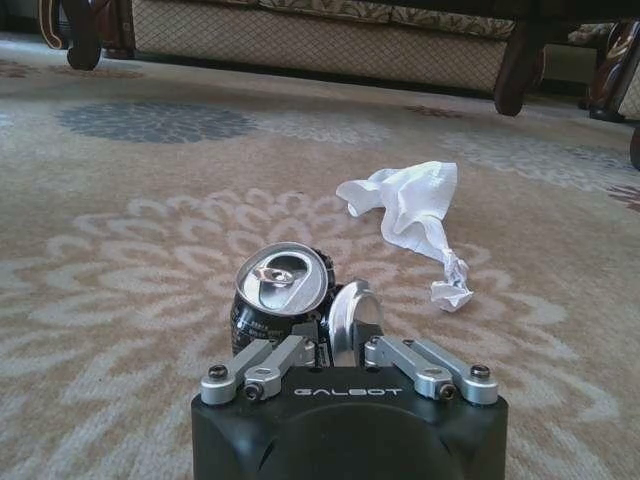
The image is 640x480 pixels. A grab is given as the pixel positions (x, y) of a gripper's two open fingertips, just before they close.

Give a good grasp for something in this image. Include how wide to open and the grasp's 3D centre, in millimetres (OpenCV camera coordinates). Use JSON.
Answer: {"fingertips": [[409, 298], [489, 308]], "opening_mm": 63, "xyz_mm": [106, 48, 306]}

